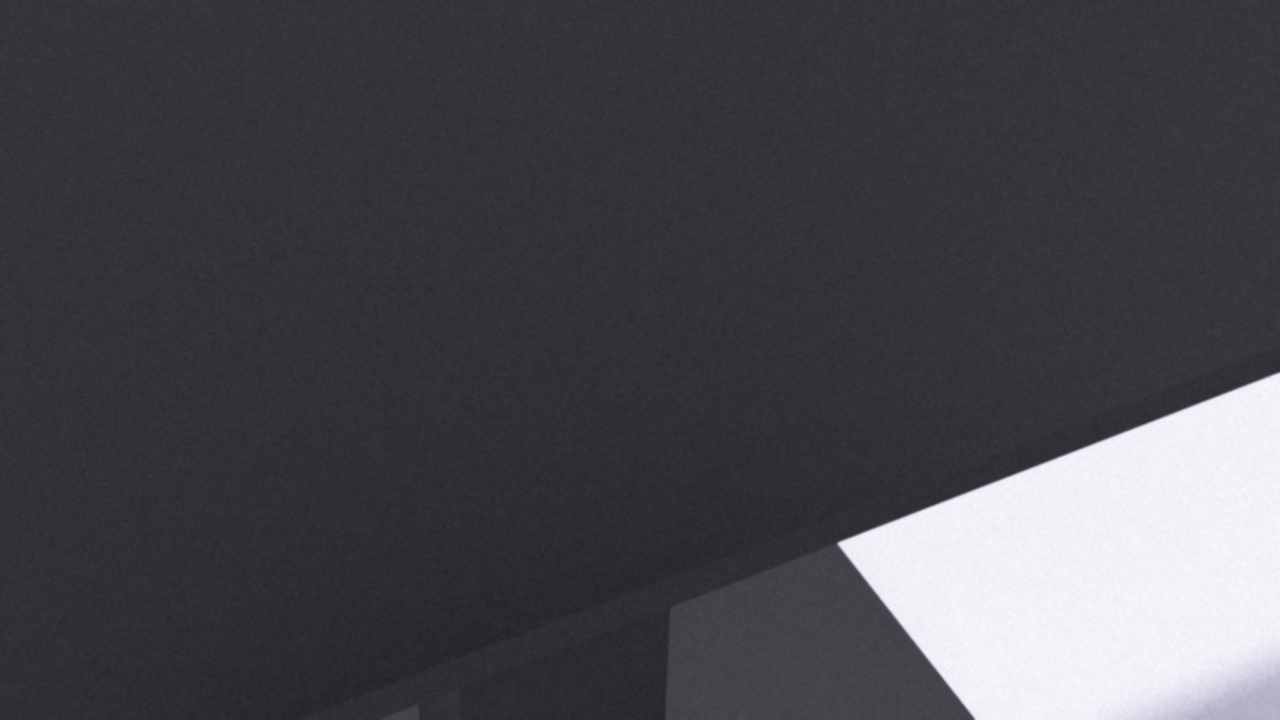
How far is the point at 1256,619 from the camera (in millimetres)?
732

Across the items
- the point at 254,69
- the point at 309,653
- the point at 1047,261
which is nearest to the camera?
the point at 254,69

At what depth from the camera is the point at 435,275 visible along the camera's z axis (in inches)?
20.09

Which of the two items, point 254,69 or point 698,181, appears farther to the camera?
point 698,181

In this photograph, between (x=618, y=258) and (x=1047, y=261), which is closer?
(x=618, y=258)

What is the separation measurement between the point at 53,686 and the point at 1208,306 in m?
0.29

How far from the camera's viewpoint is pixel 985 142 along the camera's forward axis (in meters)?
0.56

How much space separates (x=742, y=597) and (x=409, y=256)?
0.798 ft

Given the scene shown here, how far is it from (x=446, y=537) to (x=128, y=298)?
4.28 inches

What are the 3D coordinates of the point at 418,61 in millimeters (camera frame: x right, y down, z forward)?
(-39, -53, 475)

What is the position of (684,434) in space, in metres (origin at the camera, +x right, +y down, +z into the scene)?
(0.010, 0.016, 0.577)

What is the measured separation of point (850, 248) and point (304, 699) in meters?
0.15

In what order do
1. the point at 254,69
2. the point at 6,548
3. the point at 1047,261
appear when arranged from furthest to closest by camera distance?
the point at 1047,261 > the point at 6,548 > the point at 254,69

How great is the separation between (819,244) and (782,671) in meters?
0.18

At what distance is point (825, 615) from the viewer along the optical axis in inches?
28.22

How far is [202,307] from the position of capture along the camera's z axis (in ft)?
1.60

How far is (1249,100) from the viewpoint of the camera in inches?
23.57

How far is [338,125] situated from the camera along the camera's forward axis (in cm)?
47.5

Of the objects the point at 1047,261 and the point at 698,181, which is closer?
the point at 698,181

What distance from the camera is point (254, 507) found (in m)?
0.53

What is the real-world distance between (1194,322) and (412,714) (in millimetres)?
221

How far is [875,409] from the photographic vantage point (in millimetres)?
604

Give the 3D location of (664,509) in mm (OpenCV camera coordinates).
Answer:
(5, 33, 590)
